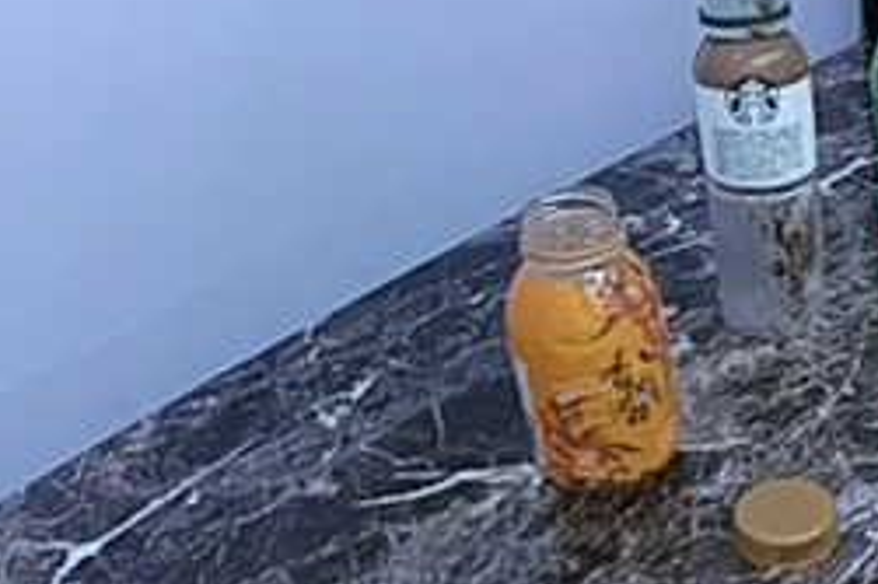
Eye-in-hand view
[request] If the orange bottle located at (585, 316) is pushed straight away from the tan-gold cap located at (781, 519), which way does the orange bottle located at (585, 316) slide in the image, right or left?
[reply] left
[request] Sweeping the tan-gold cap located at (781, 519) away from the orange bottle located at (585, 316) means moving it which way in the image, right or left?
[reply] right
